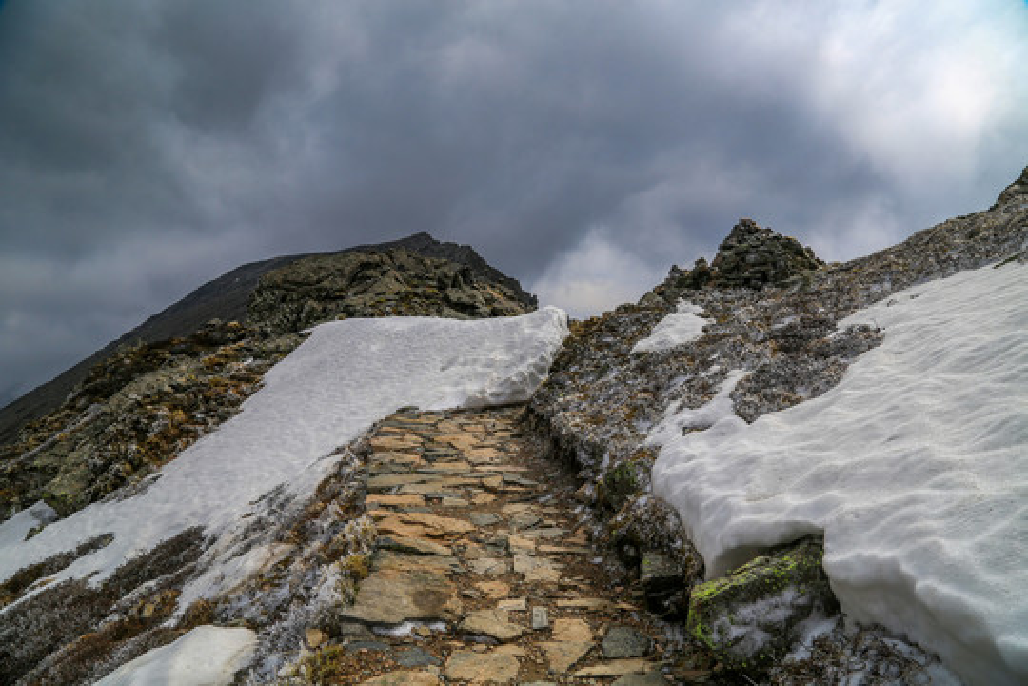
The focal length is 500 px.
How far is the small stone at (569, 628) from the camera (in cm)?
489.8
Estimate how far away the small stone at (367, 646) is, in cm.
439.6
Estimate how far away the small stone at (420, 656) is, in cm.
433.0
